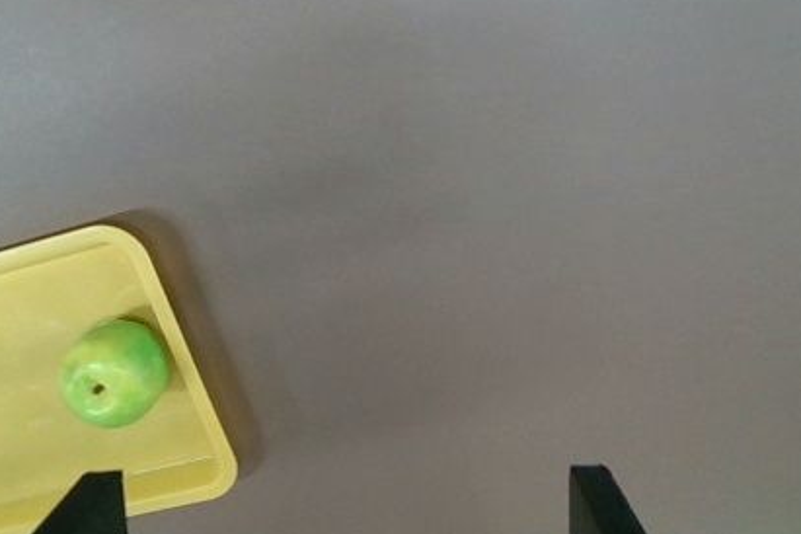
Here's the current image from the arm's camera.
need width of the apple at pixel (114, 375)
about 8.3 centimetres
